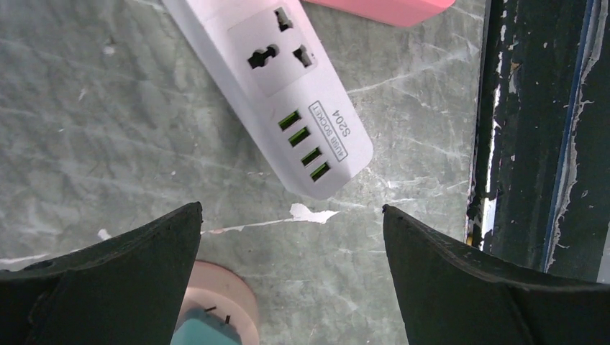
Operator: Tell me the distance from the viewpoint to the point at x=341, y=326.
Robot: about 25.1 centimeters
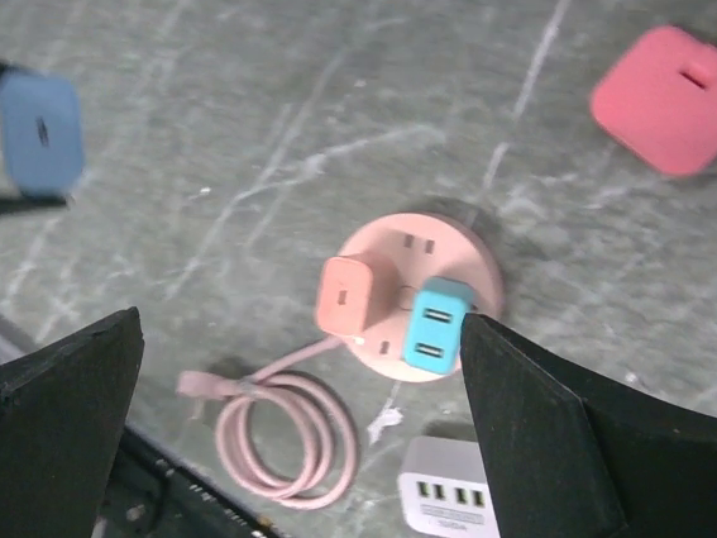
Operator: Tell me the distance from the viewpoint to the point at x=75, y=291.
Robot: about 48.0 centimeters
